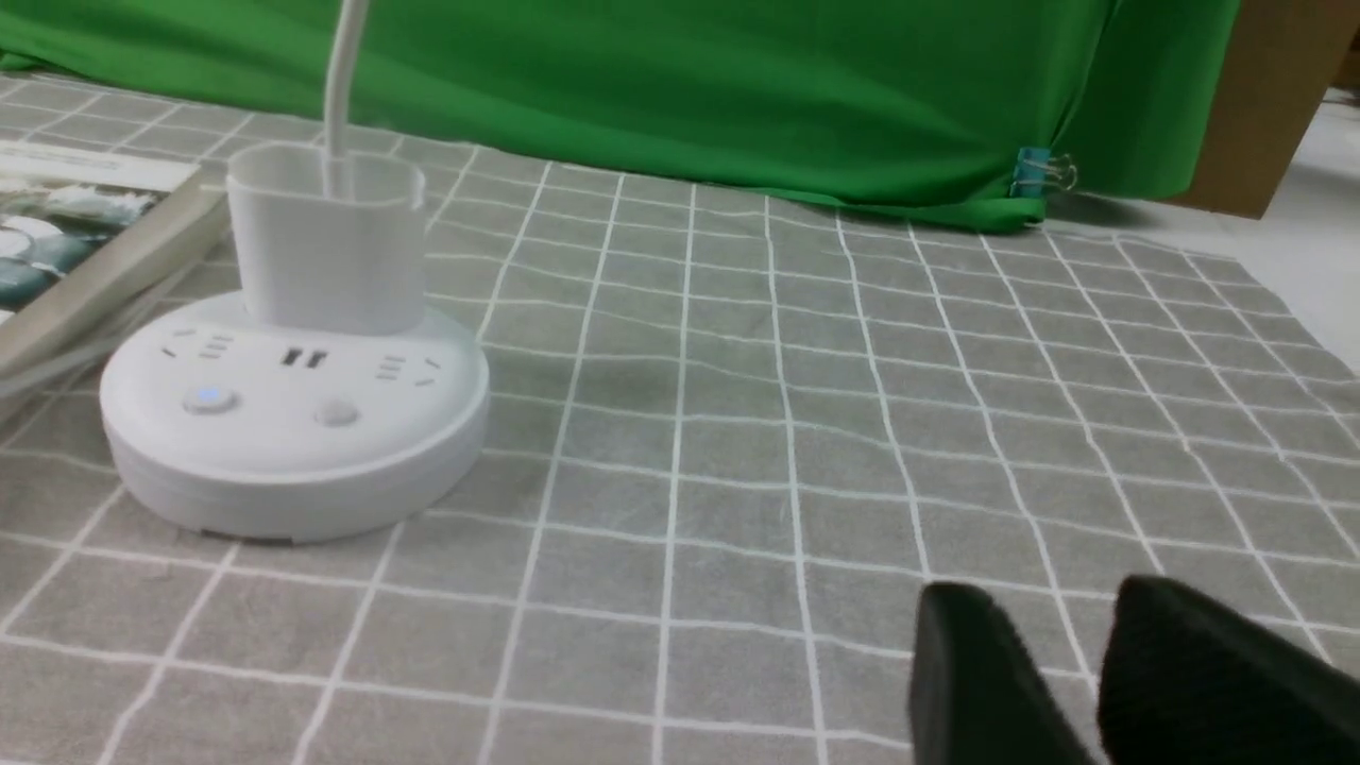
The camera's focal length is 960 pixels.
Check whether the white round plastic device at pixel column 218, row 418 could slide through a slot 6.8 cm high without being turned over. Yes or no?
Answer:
yes
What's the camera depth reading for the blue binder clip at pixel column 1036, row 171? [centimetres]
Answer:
64.9 cm
